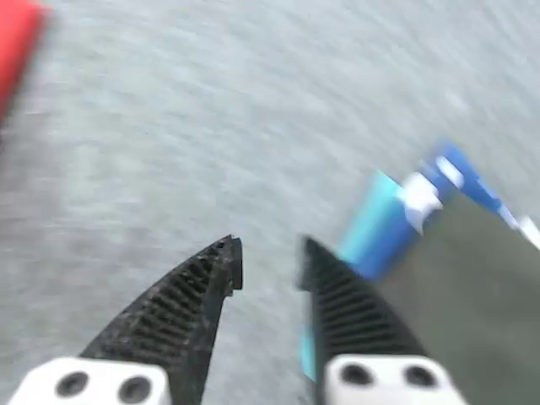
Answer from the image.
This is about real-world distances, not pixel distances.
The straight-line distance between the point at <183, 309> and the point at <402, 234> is 7.1 inches.
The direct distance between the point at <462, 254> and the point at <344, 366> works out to 7.2 inches.
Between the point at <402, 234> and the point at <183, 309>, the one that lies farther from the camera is the point at <402, 234>.
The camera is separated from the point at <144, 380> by 2.9 inches.
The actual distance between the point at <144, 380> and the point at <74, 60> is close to 8.8 inches.
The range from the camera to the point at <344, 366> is 3.0 inches.
